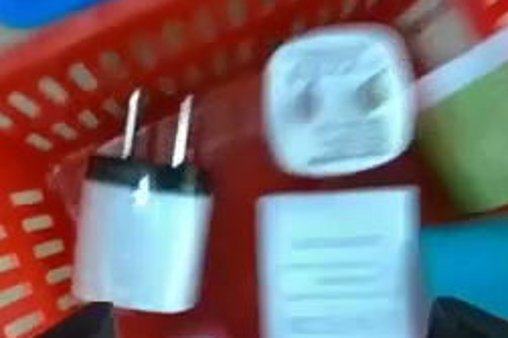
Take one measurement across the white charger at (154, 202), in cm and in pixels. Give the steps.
True span ~ 3.0 cm
Opposite edges: (81, 192), (210, 210)
Span in the image = sqrt((210 - 81)**2 + (210 - 192)**2) = 130 px
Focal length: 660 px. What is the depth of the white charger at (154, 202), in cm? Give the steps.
Depth = focal length * true span / span in the image = 660 * 3.0 / 130 = 15.2 cm
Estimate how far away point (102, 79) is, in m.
0.145
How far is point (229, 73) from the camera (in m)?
0.172
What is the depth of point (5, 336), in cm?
13.7
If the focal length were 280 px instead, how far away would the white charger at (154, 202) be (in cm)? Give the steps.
Depth = focal length * true span / span in the image = 280 * 3.0 / 130 = 6.5 cm
